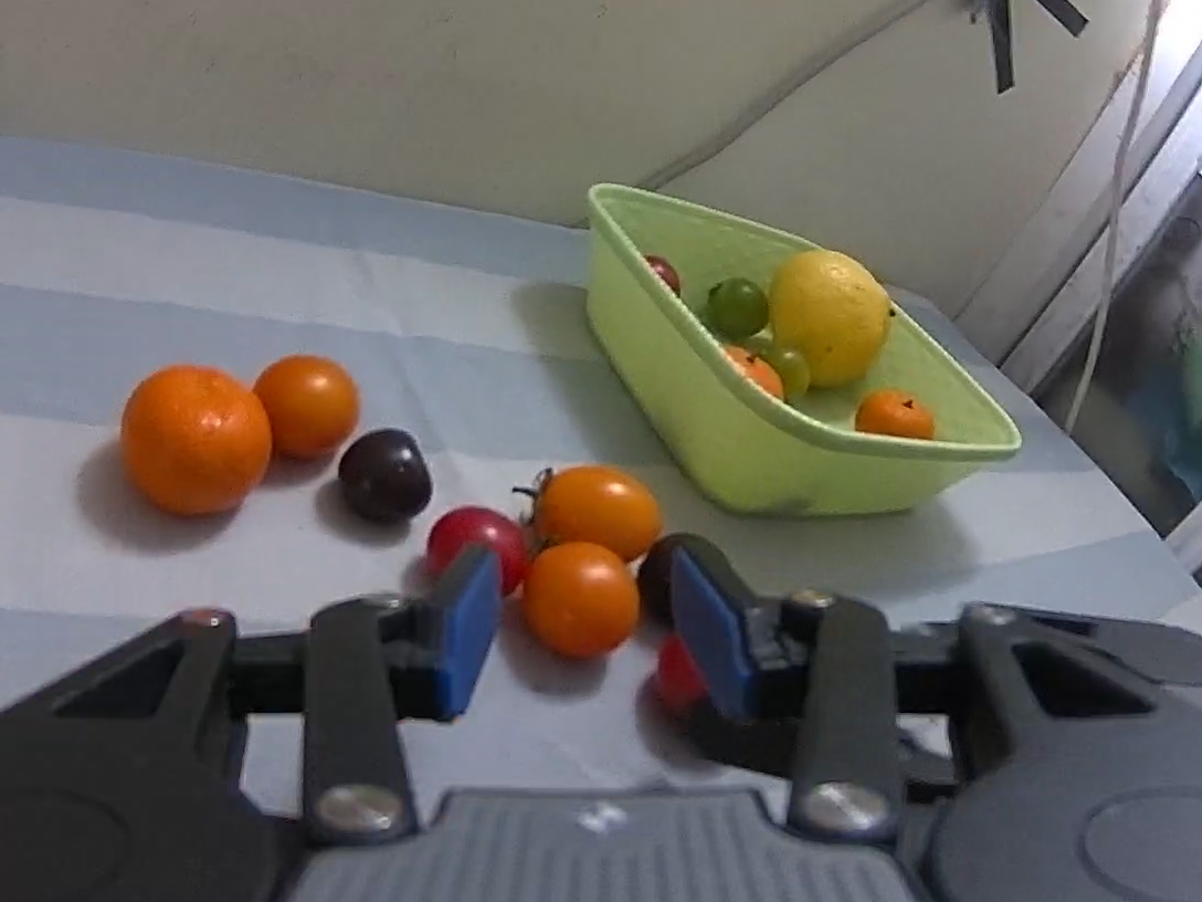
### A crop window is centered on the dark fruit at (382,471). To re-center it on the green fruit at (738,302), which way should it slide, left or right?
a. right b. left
a. right

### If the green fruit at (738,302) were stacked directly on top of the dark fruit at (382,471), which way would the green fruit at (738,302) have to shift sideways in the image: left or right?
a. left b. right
a. left

